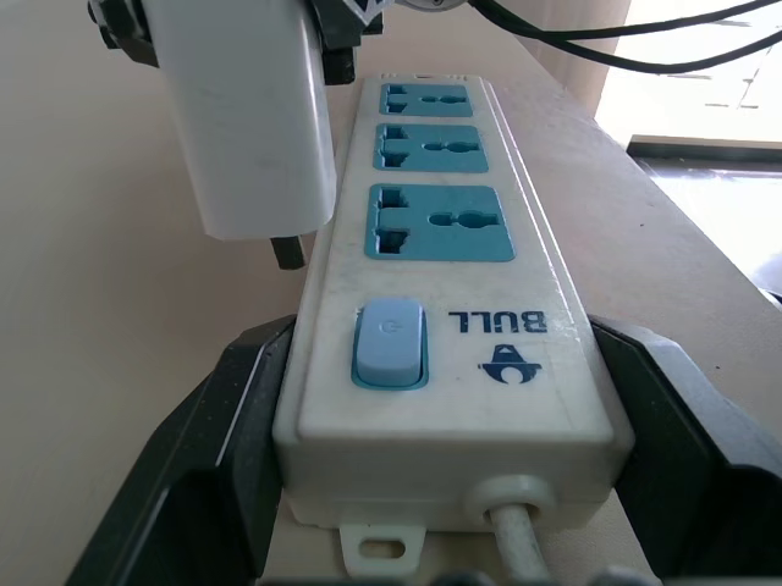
sensor-to-charger distance: 3 inches
distance from camera to the switch: 3 inches
